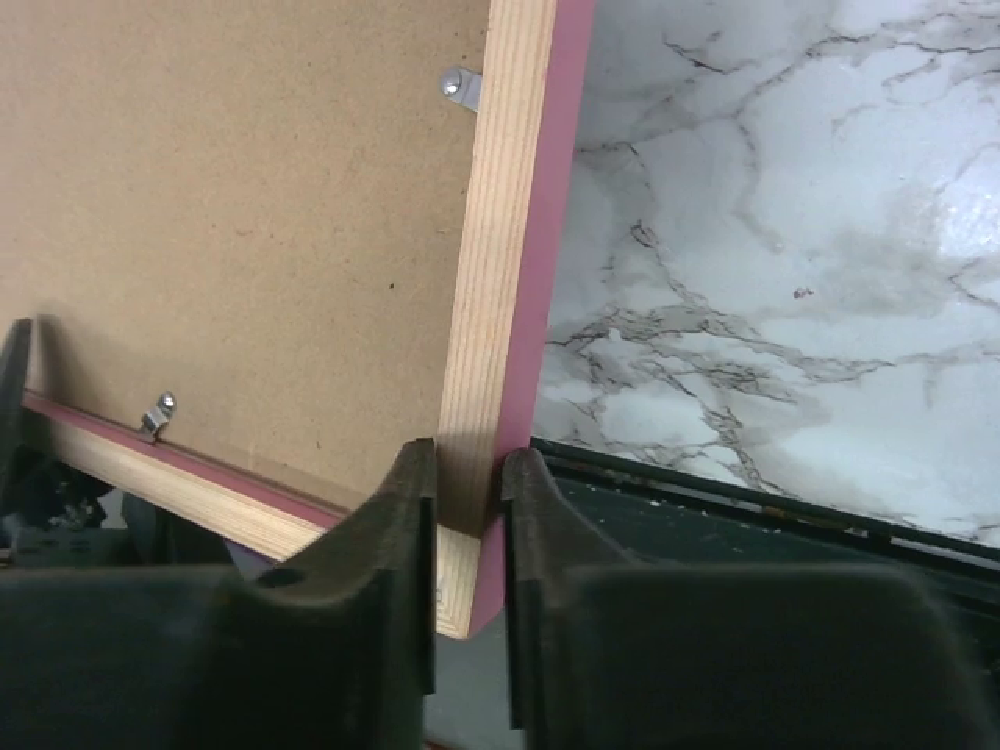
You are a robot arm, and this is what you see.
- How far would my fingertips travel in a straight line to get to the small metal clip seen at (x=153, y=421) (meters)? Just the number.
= 0.125
